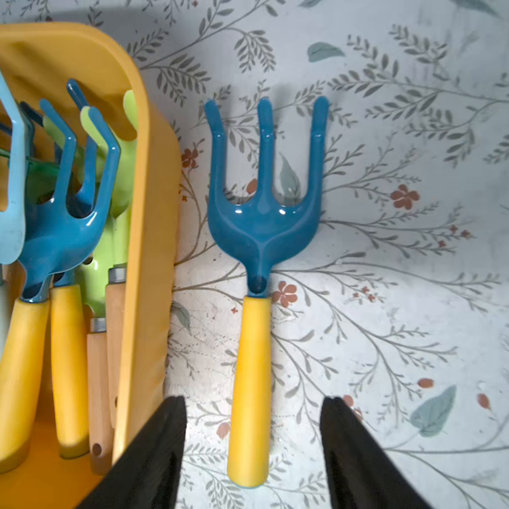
Measured at the fingertips, my distance to the yellow handle near (x=253, y=375) is 8 cm.
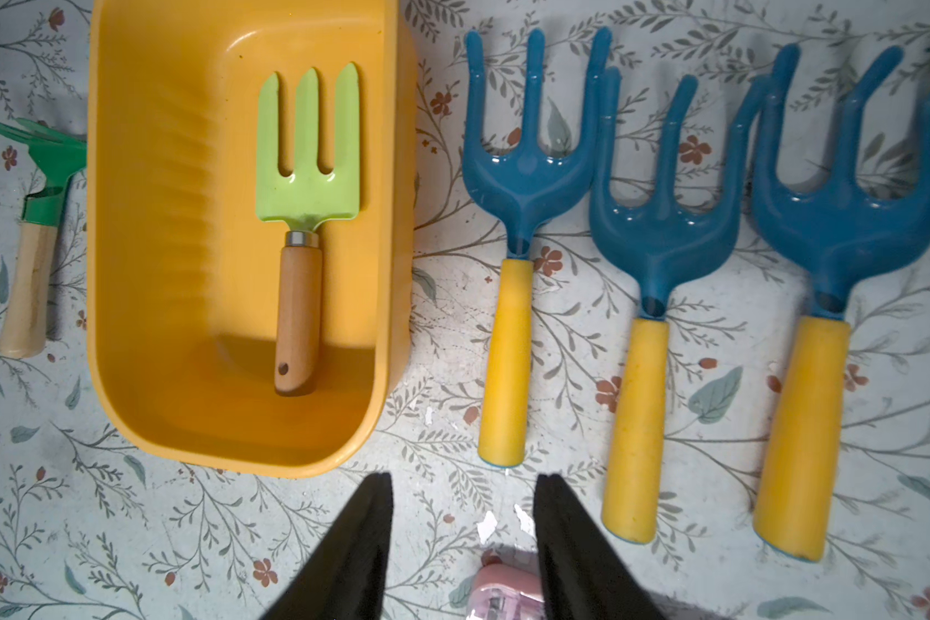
Measured at the fingertips, my distance to the blue fork near (x=850, y=235) is 21 cm.
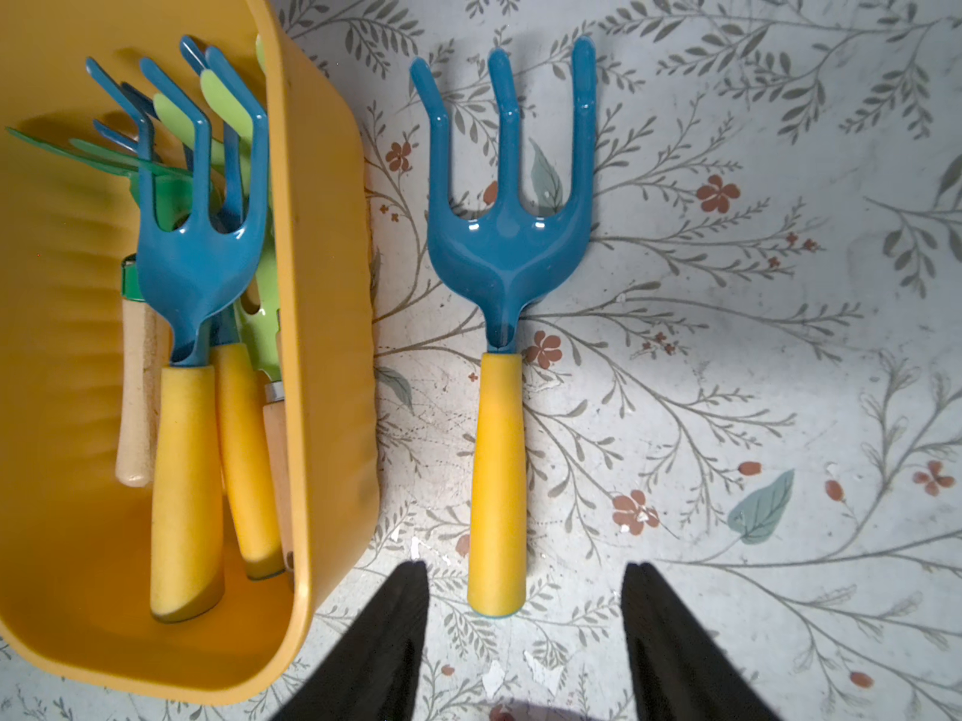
Measured at the fingertips, my distance to the yellow handle near (x=496, y=581) is 8 cm.
